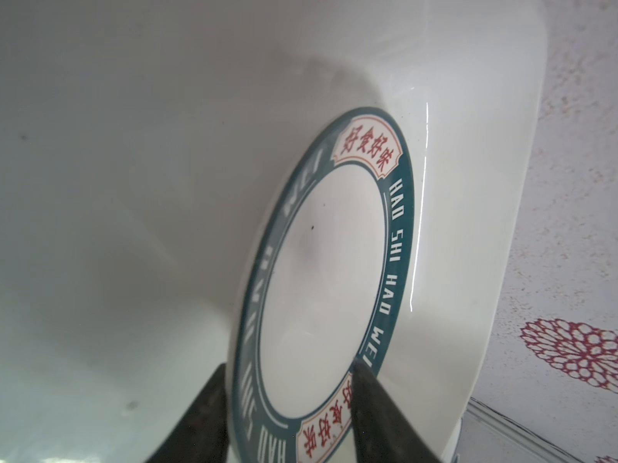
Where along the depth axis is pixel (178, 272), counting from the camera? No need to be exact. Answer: Roughly 4 inches
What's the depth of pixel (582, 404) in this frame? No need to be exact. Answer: Roughly 21 inches
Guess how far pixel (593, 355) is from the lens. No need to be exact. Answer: Roughly 18 inches
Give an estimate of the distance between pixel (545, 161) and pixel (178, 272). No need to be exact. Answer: Roughly 15 inches
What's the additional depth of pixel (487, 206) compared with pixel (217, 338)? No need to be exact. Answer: Roughly 3 inches
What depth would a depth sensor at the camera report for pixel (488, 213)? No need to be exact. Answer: Roughly 8 inches
